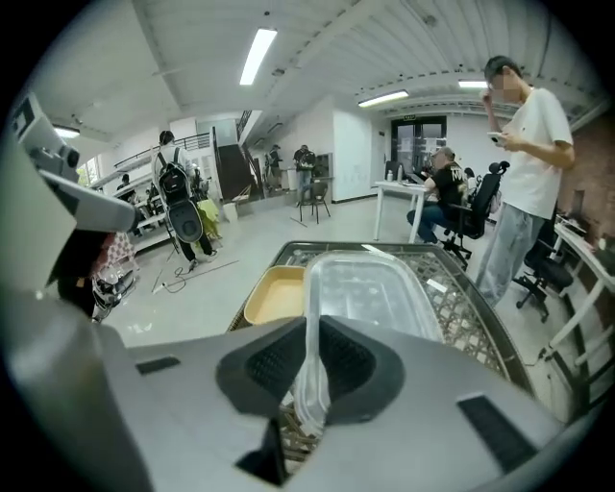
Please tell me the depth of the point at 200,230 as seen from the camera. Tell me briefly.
The distance between the lens and the point at 200,230 is 1365 mm.

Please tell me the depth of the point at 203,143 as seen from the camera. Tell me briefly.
The distance between the lens and the point at 203,143 is 5670 mm.

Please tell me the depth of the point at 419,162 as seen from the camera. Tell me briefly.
The distance between the lens and the point at 419,162 is 3514 mm.

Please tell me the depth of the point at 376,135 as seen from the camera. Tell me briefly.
The distance between the lens and the point at 376,135 is 3627 mm.

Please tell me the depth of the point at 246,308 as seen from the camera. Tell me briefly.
The distance between the lens and the point at 246,308 is 256 mm.

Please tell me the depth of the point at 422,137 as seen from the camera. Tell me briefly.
The distance between the lens and the point at 422,137 is 3125 mm.

